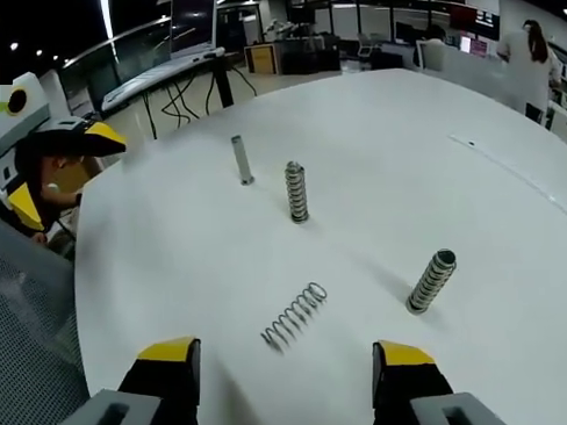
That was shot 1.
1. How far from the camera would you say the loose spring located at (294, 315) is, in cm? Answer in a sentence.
It's about 15.8 centimeters away.
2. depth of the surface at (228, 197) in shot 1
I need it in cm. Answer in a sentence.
That's 27.0 centimeters.
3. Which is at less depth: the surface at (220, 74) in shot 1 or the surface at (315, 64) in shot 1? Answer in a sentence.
The closer one is the surface at (220, 74) in shot 1.
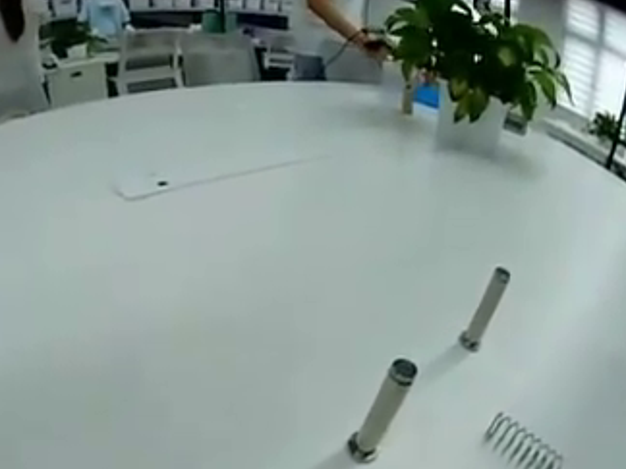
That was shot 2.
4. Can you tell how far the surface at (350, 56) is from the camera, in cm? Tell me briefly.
Roughly 144.1 centimeters.
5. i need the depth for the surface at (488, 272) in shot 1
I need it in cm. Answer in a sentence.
Its depth is about 15.3 centimeters.
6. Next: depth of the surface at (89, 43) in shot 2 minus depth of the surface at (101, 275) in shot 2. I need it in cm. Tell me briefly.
Looks like 245.1 centimeters.
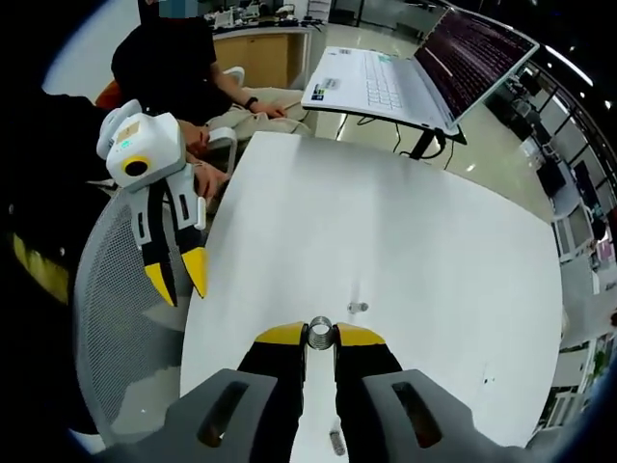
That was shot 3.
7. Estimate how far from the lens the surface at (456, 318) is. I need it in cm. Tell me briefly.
28.4 centimeters, roughly.
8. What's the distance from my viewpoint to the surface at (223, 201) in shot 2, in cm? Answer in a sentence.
It's about 39.2 centimeters away.
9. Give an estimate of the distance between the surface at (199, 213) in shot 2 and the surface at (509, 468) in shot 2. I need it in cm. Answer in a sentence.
I get 31.8 centimeters.
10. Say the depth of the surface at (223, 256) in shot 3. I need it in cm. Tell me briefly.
Approximately 29.9 centimeters.
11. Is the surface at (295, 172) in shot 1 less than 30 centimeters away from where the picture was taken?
yes
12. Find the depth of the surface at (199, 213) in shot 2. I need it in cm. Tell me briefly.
Close to 36.5 centimeters.
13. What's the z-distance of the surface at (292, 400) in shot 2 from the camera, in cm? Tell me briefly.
Estimated at 19.8 centimeters.
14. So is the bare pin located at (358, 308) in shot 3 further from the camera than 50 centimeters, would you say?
no
